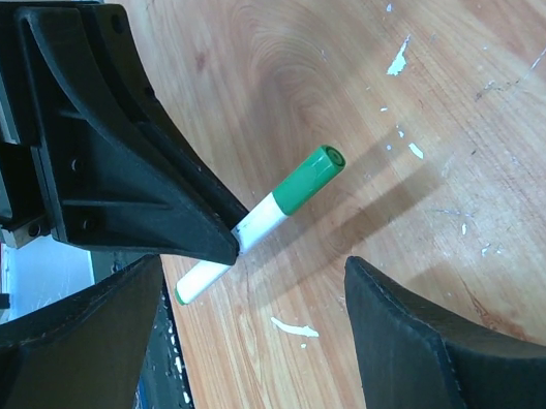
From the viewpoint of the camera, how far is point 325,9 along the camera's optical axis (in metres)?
0.217

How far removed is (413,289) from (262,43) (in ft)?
0.573

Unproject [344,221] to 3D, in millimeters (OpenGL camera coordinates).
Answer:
(34, -8, -192)

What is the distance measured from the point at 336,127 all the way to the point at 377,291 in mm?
113

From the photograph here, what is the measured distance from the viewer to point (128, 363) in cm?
11.4

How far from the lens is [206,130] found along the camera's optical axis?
0.291m

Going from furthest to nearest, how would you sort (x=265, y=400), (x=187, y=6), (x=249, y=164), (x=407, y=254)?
(x=187, y=6), (x=249, y=164), (x=265, y=400), (x=407, y=254)

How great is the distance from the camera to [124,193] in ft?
0.584

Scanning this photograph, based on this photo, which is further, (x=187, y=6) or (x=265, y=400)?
(x=187, y=6)

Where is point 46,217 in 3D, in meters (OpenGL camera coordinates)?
(-0.103, -0.006, -0.180)

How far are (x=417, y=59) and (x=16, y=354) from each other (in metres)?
0.174

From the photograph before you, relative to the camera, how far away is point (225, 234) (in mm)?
173

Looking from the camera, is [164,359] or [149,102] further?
[164,359]

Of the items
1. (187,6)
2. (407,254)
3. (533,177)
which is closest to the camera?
(533,177)

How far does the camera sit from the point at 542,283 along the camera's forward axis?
0.427 feet

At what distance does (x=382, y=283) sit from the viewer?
0.371ft

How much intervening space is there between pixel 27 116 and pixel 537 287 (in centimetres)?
19.3

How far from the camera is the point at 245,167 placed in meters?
0.252

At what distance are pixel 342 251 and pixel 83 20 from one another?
0.149 m

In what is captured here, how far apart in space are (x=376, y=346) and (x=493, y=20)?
0.129 m

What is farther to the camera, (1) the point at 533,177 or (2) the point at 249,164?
(2) the point at 249,164

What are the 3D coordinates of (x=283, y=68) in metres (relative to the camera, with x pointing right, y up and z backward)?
(0.006, 0.079, -0.236)

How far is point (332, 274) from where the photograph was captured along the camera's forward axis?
19.3 cm
